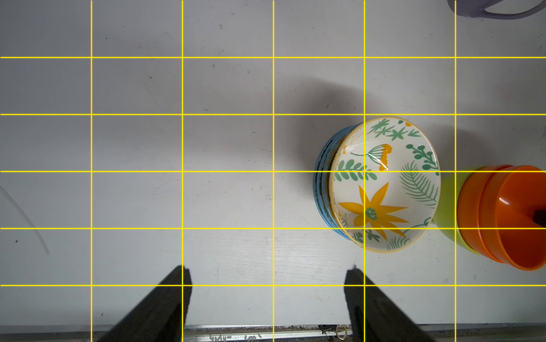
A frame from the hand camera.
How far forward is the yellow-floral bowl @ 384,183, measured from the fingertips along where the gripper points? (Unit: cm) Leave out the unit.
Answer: 13.3
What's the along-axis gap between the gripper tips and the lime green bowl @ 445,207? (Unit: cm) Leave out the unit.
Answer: 14.9
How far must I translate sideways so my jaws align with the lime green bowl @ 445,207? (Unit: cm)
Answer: 24.2 right
